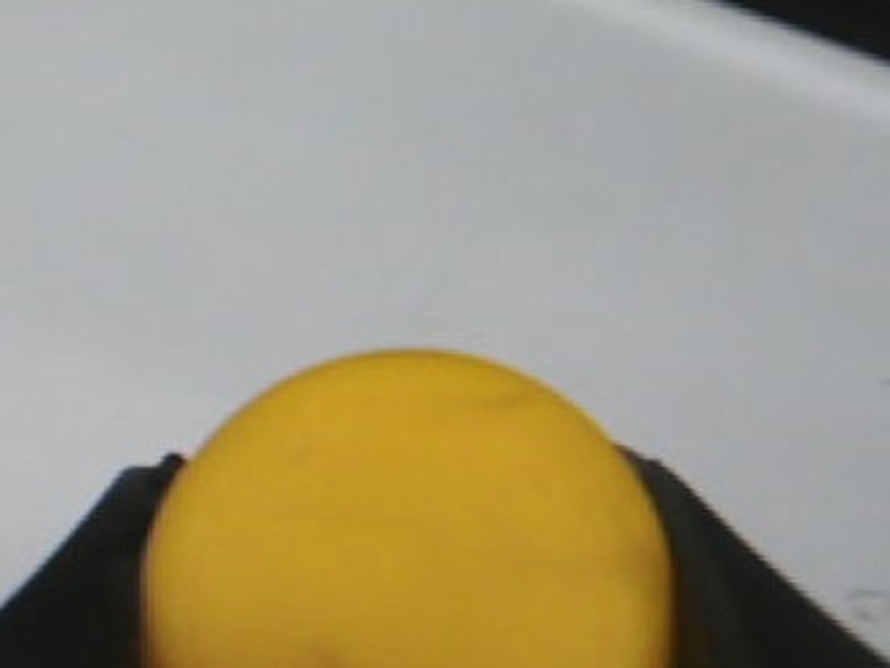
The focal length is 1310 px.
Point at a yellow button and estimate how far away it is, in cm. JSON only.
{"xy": [408, 578], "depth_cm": 9.3}
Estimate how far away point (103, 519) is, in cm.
10.7
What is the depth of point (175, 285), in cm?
22.9
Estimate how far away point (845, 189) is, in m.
0.263
